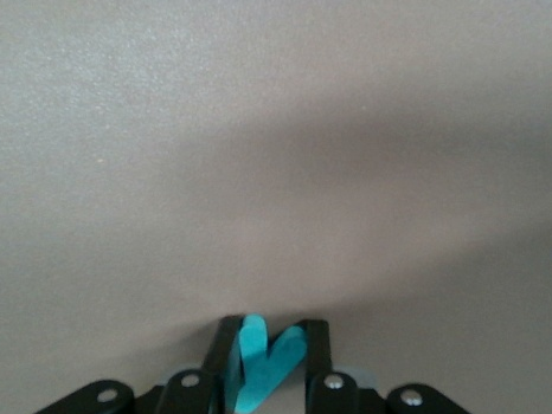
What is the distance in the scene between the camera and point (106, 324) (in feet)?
0.537

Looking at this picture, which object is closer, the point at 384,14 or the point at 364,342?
the point at 384,14

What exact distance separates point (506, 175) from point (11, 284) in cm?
17.0

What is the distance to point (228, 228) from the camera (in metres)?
0.153

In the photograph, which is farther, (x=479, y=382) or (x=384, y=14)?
(x=479, y=382)

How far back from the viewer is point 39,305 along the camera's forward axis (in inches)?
6.45

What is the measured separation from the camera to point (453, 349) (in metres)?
0.157

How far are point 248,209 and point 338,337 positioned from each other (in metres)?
0.054

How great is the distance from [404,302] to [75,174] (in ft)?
0.384

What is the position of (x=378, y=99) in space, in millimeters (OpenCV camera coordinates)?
(32, -34, 141)

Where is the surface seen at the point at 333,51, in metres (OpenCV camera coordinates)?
(0.018, -0.048, 0.139)

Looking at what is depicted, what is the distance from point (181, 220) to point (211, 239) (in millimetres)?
12

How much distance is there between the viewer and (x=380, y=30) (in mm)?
137

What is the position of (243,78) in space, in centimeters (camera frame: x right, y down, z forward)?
(-1.0, -4.0, 14.3)

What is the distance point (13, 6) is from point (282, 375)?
0.145 m

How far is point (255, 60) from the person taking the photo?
0.141 metres

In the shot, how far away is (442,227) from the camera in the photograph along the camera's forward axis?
149mm

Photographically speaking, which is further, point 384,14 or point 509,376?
point 509,376

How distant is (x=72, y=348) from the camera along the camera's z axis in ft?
0.546

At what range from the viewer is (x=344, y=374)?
0.121 meters
